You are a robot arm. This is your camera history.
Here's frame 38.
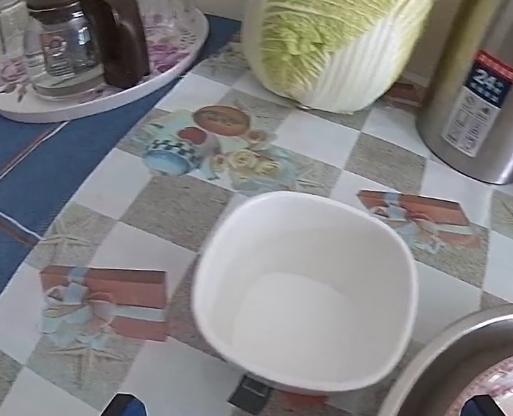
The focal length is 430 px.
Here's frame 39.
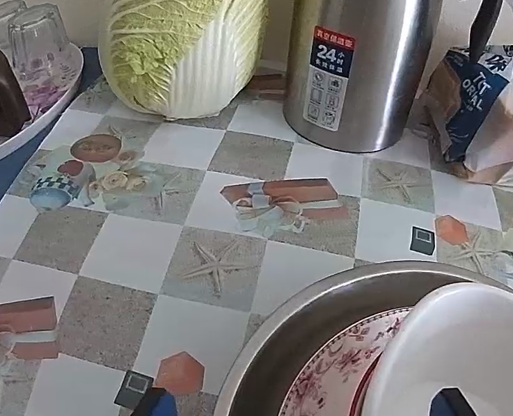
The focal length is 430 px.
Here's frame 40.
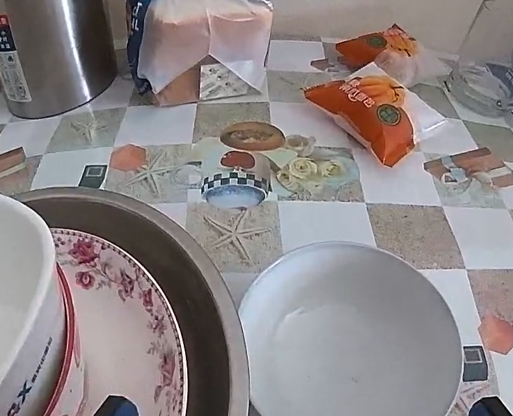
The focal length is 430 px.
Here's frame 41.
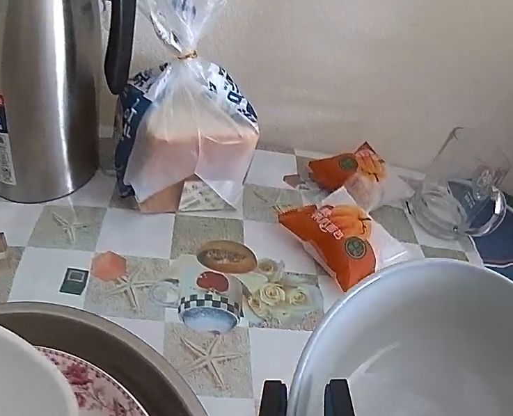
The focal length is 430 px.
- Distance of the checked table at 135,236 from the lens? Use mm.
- 370 millimeters.
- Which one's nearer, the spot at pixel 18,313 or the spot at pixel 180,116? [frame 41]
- The spot at pixel 18,313.
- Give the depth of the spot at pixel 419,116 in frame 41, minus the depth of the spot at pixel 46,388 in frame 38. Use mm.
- 303 millimeters.
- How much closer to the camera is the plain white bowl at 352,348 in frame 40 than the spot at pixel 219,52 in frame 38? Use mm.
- 232 millimeters.
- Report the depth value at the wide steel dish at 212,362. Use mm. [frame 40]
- 174 millimeters.
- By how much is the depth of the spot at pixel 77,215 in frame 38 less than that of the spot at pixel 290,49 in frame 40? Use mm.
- 157 millimeters.
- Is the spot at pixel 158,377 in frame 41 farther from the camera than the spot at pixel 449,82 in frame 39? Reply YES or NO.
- NO.
